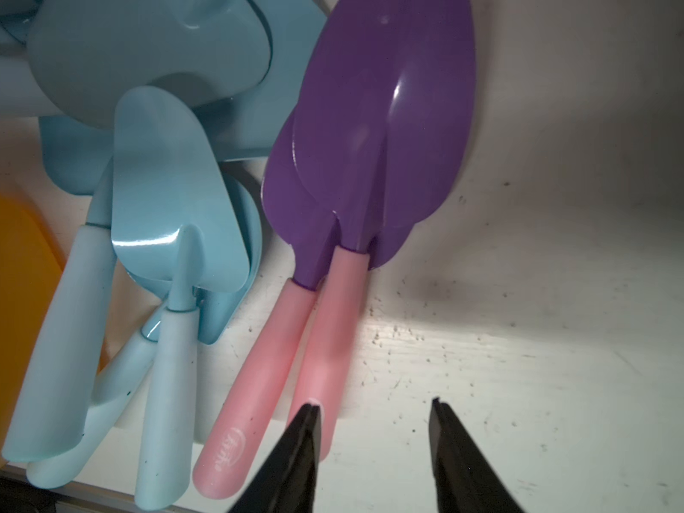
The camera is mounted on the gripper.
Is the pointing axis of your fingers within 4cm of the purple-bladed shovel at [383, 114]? no
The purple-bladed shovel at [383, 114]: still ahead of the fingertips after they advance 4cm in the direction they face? yes
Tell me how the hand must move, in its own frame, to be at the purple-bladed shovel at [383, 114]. 0.3cm right / 8.3cm up / 6.2cm forward
